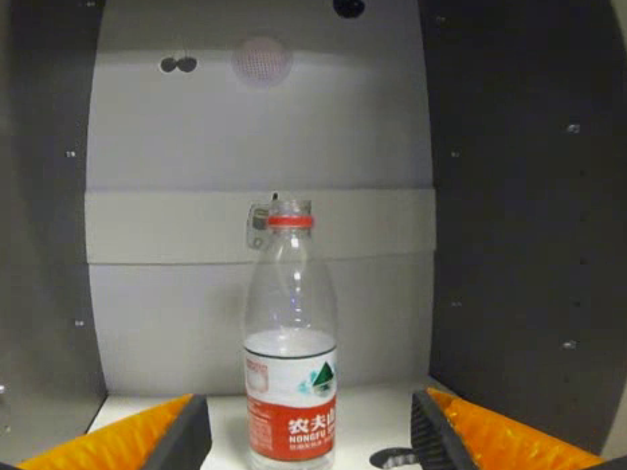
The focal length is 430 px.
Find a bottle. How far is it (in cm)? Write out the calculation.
Position in the image: (290, 294)
Endpoints: (243, 341), (336, 341)
Apparent size = 336 - 243 = 93 px
Actual size ~ 5.8 cm
Depth = focal length * actual size / apparent size = 430 * 5.8 / 93 = 26.8 cm
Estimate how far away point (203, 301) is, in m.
0.399
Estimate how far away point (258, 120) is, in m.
0.423
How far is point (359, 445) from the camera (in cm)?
30.8
